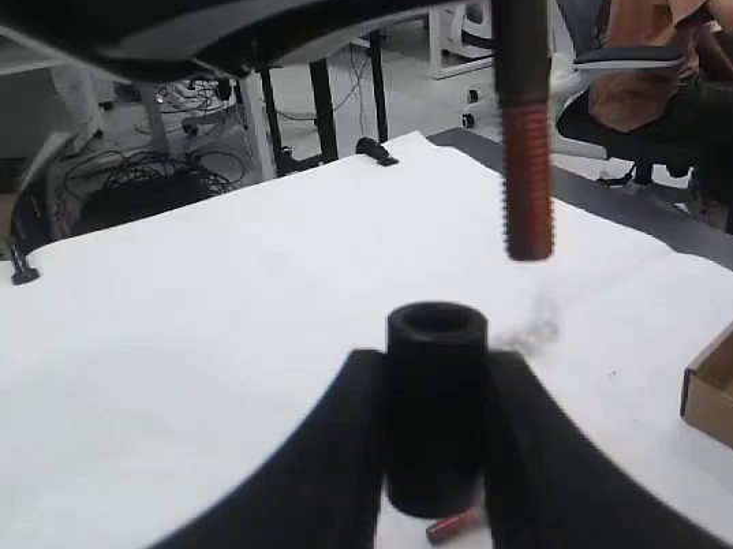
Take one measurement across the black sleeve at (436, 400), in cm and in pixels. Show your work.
Real size ≈ 3.5 cm
Endpoints: (436, 302), (436, 518)
Apparent size = 518 - 302 = 216 px
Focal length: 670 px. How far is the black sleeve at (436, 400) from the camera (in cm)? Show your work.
Depth = focal length * real size / apparent size = 670 * 3.5 / 216 = 10.9 cm
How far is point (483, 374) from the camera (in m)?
0.11
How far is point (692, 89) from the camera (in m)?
1.67
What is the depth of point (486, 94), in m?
3.39
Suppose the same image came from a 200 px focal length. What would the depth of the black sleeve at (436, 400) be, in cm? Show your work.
Depth = focal length * real size / apparent size = 200 * 3.5 / 216 = 3.2 cm
